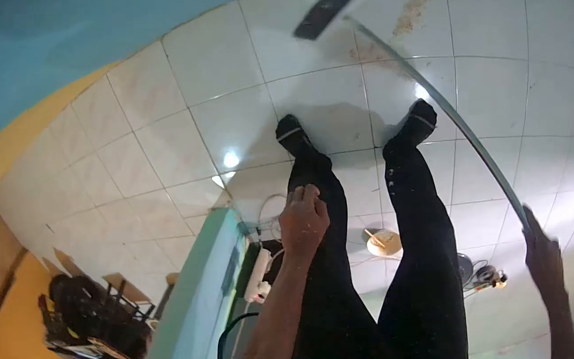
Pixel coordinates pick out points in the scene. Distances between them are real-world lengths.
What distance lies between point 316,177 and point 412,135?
35.1 centimetres

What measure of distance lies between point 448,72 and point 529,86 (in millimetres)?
334

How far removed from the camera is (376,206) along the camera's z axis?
1.03 meters

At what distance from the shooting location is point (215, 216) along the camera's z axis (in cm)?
112.2

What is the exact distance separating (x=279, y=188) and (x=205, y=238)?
34.7 cm

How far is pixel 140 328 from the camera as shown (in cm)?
194.1

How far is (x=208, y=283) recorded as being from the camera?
2.956ft

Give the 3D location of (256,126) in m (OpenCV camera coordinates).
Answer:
(-0.107, -0.185, 0.942)

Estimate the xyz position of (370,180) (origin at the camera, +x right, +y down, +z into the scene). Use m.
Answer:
(0.303, 0.001, 0.978)

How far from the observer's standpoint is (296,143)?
0.91 metres

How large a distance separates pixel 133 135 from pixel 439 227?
1.13 meters

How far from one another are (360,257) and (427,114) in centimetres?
65.0

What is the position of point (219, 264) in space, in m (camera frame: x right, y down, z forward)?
(-0.264, 0.317, 0.997)

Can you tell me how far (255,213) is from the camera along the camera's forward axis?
3.851 feet

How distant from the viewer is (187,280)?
0.84 metres

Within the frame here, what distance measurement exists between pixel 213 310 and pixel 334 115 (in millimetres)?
791

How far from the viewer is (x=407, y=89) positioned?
77.2 centimetres

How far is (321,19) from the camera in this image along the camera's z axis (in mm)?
675
